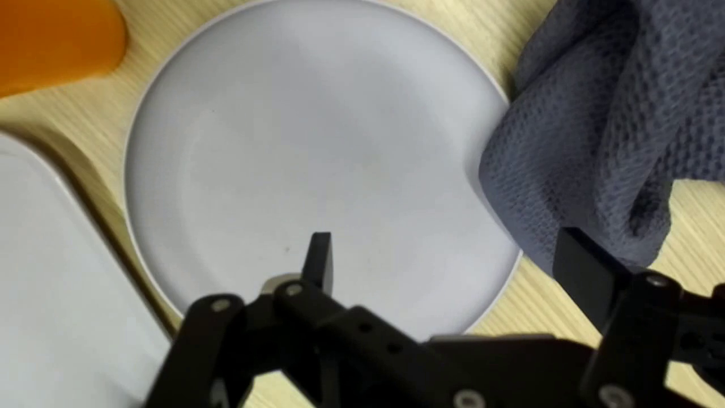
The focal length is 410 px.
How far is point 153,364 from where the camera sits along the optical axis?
32.6 centimetres

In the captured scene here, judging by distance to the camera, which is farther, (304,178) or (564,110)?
(304,178)

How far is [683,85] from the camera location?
0.173 metres

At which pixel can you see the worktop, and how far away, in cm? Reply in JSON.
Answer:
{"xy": [702, 226], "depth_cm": 28.7}

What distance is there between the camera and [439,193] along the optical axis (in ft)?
0.915

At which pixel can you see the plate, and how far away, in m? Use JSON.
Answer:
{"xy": [318, 141], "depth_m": 0.269}

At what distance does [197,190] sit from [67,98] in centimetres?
9.9

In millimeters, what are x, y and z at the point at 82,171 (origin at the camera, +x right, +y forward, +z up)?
(-194, 282, 19)

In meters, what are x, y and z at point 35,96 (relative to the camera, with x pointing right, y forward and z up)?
(-0.214, 0.267, 0.066)

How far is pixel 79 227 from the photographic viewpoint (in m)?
0.291

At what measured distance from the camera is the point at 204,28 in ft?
0.778

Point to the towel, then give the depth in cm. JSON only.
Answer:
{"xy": [600, 130], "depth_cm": 21.8}

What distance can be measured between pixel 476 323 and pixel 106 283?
271 millimetres

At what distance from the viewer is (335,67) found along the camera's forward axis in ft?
0.836

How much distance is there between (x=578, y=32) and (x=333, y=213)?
0.179 metres

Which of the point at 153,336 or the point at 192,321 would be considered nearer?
the point at 192,321

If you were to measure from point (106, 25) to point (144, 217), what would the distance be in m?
0.120

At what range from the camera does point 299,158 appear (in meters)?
0.273

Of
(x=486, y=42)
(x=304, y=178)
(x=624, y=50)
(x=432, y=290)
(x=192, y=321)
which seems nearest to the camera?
(x=192, y=321)

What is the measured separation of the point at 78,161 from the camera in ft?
0.919
